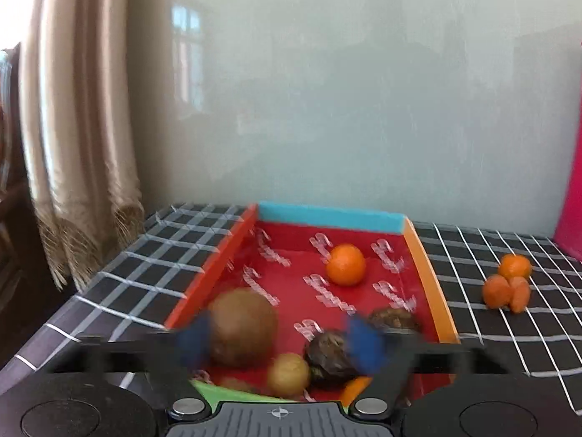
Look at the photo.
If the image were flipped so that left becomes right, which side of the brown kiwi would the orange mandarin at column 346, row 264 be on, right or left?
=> left
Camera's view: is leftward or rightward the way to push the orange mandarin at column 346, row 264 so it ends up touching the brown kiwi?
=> leftward
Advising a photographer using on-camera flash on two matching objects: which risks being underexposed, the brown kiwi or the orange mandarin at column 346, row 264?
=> the orange mandarin
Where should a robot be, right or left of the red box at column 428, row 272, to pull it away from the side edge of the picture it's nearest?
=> left
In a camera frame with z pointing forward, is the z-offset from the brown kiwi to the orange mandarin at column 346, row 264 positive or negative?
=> positive
